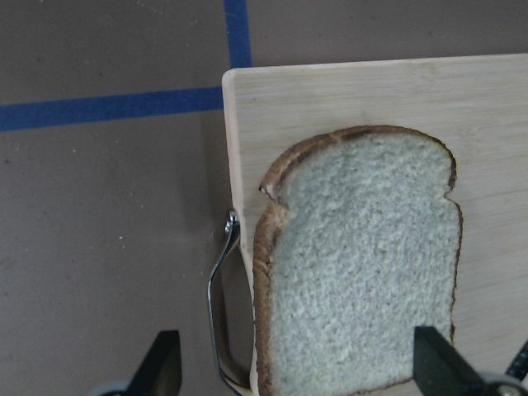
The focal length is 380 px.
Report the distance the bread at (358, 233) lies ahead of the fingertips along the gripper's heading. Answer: 2.4 centimetres
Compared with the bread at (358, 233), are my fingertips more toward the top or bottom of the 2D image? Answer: bottom
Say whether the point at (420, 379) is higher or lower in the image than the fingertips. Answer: lower
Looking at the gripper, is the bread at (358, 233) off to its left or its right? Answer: right
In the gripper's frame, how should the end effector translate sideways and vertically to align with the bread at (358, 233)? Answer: 3.1 centimetres right, then 3.9 centimetres up
